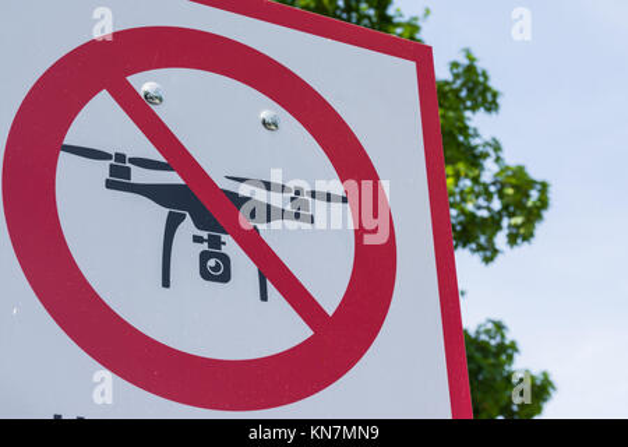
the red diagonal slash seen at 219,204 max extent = 30.0cm
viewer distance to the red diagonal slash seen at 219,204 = 122.4cm
